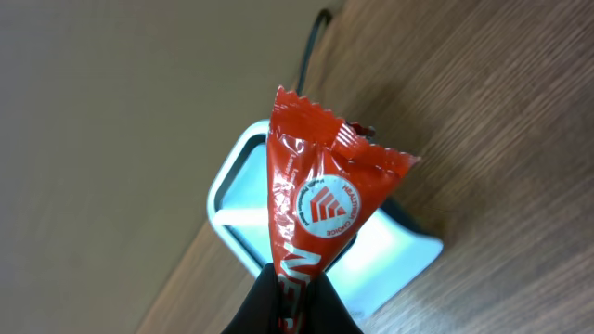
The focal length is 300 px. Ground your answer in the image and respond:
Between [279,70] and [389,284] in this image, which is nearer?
[389,284]

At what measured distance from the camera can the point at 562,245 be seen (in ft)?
0.495

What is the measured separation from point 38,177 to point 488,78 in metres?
0.325

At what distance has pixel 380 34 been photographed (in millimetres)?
239

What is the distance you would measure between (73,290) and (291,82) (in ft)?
1.103

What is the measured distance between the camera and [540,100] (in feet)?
0.537

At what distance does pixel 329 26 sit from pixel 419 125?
13.0cm

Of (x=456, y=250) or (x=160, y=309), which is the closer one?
(x=456, y=250)

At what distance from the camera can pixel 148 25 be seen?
0.197 metres

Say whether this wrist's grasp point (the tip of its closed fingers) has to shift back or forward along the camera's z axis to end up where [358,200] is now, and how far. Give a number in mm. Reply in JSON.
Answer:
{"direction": "back", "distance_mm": 27}

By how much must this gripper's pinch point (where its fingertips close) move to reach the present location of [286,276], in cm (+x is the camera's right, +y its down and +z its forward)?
(-0.2, -0.8, -2.2)

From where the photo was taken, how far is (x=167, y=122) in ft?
0.833

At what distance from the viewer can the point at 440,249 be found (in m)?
0.175

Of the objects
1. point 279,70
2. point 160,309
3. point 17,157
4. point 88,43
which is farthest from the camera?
point 160,309

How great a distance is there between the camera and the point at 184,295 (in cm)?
40.0

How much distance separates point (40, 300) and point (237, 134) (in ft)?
0.912

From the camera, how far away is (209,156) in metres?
0.305

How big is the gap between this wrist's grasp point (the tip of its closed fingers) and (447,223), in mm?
135

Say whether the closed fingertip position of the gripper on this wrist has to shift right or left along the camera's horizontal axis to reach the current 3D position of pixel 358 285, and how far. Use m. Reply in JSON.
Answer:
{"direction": "right", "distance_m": 0.035}

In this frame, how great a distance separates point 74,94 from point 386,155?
22.1 centimetres

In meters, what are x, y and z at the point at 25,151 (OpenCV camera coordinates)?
(-0.190, -0.010, 0.211)

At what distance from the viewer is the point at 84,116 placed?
0.215 meters

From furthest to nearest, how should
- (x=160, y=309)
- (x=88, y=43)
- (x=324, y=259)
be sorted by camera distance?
(x=160, y=309) > (x=88, y=43) > (x=324, y=259)

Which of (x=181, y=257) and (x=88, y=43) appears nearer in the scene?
(x=88, y=43)

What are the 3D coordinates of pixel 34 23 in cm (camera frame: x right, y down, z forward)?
(-14.6, -8.0, 16.8)

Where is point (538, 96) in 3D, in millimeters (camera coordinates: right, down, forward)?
(135, -38, 165)

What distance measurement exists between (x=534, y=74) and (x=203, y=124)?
24.2 centimetres
